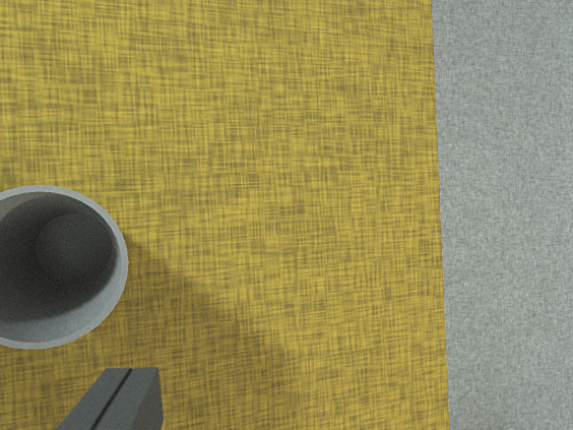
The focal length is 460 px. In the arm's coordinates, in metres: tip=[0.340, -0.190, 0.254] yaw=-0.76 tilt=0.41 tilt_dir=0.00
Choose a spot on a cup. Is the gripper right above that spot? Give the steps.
Cup: pixel (46, 266)
Spot straight below the gripper: (144, 268)
Offset right in the image ≈ -0.059 m
Offset up in the image ≈ 0.006 m
Image right, in the arm's axes = (cos(yaw), sin(yaw)) = (cos(-0.76), sin(-0.76)) = (0.725, -0.689)
Image up, in the arm's axes = (-sin(yaw), cos(yaw)) = (0.689, 0.725)
Move = offset right × image right + offset up × image up = -0.059 × (0.725, -0.689) + 0.006 × (0.689, 0.725) = (-0.039, 0.045) m
New position = tip + move = (0.340, -0.190) + (-0.039, 0.045) = (0.301, -0.145) m
Distance to move = √((-0.039)² + 0.045²) = 0.060 m
Lined up (within 0.02 m)? 0.060 ≥ 0.02, so no
